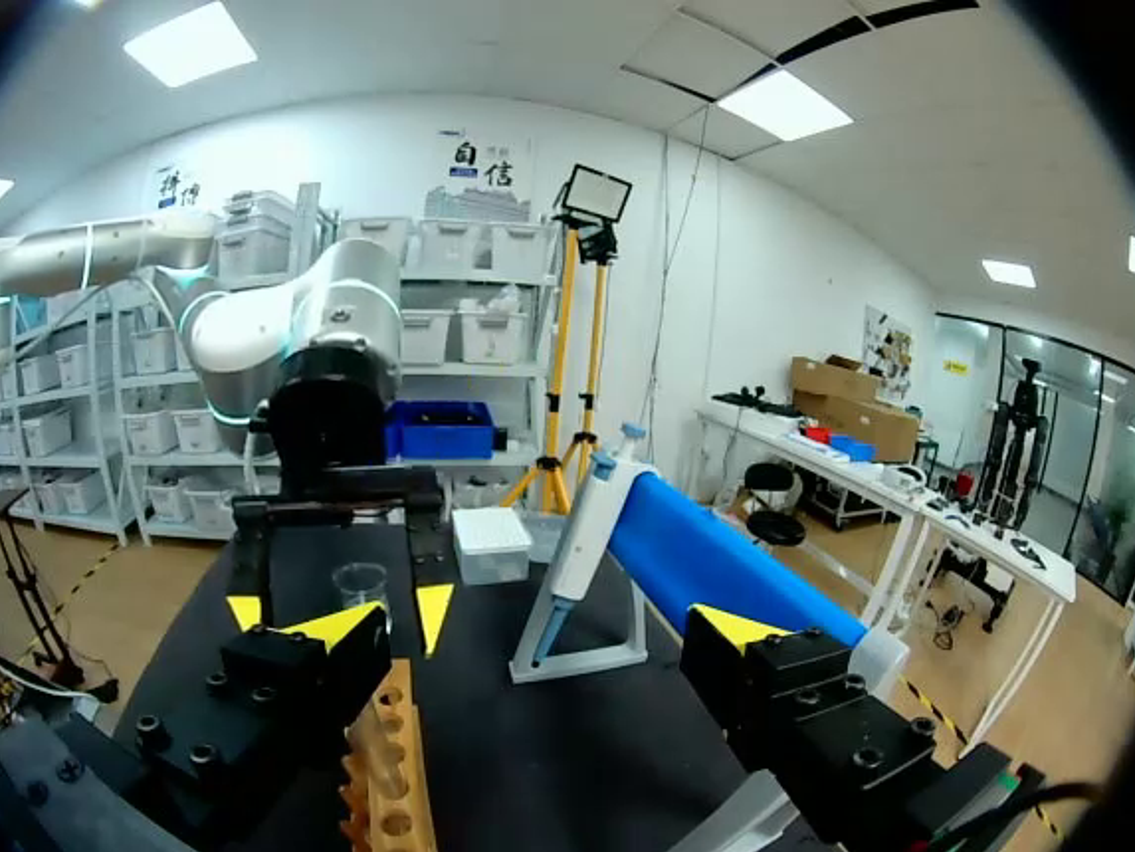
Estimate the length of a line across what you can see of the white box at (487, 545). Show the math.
Real span ≈ 10.9 cm
Edges: (456, 548), (531, 542)
Apparent span = √((531 - 456)² + (548 - 542)²) = 75 px
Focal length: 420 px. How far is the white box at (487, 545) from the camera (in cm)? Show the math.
Distance = focal length · real span / apparent span = 420 · 10.9 / 75 = 61.0 cm
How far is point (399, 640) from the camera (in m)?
0.46
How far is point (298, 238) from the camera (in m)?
1.41
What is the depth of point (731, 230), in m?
2.43
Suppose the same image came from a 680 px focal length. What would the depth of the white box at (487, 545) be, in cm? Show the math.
Distance = focal length · real span / apparent span = 680 · 10.9 / 75 = 98.8 cm
